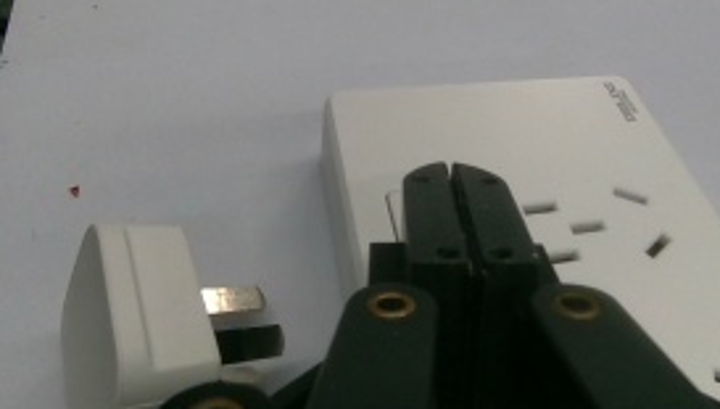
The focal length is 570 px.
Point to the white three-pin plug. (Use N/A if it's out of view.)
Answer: (x=138, y=333)
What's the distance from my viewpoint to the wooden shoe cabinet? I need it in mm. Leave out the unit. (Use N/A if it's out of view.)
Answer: N/A
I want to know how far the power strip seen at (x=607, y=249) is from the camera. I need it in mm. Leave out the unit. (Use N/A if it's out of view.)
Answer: 121
